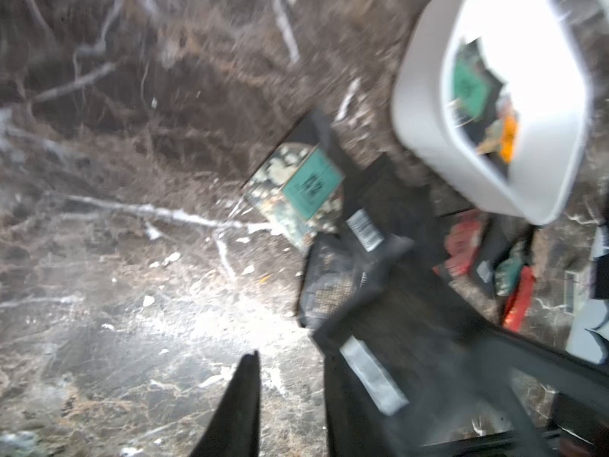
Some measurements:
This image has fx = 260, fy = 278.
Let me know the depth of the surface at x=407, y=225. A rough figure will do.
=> 0.25m
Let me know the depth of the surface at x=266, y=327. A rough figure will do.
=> 0.21m
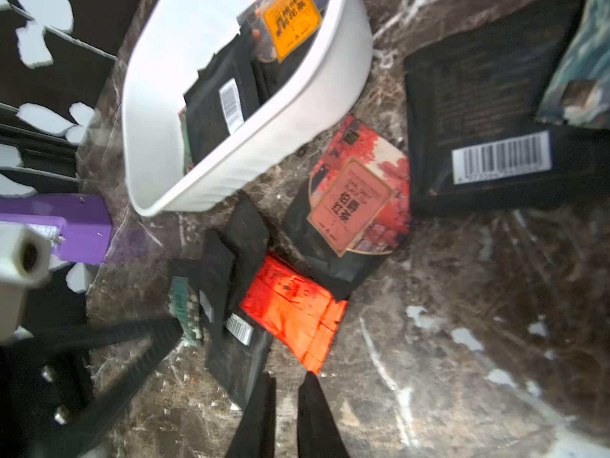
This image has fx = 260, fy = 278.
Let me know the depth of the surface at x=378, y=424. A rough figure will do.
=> 0.16m
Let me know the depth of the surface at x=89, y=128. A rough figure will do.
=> 0.55m
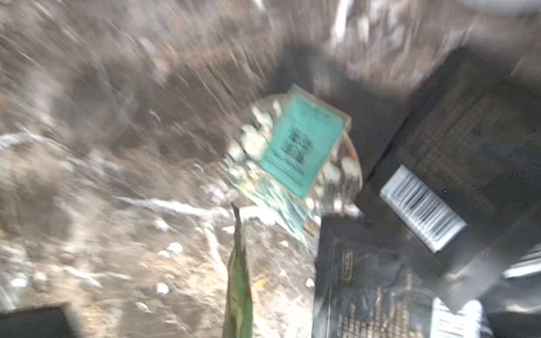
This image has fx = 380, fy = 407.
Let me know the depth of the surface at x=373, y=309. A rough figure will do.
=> 0.20m
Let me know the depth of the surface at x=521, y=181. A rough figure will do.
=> 0.17m
